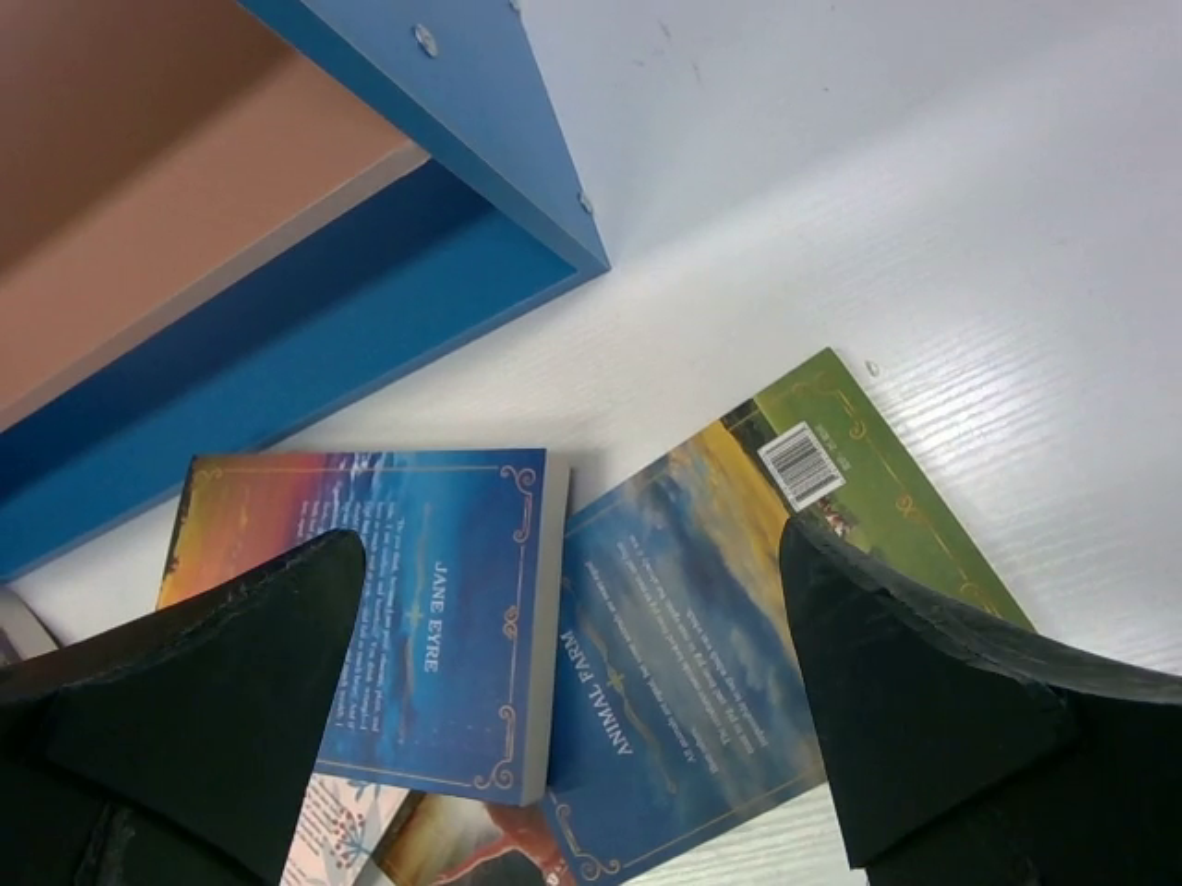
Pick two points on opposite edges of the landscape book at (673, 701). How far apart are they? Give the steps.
Actual span ≈ 13.4 cm
Opposite edges: (563, 545), (754, 814)
Span in pixels = √((754 - 563)² + (814 - 545)²) = 330 px
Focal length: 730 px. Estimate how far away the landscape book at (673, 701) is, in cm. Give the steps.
Depth = focal length · actual span / span in pixels = 730 · 13.4 / 330 = 29.6 cm
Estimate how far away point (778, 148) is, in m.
0.327
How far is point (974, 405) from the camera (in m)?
0.284
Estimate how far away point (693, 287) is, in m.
0.335
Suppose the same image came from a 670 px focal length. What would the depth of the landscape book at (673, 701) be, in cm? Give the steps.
Depth = focal length · actual span / span in pixels = 670 · 13.4 / 330 = 27.2 cm
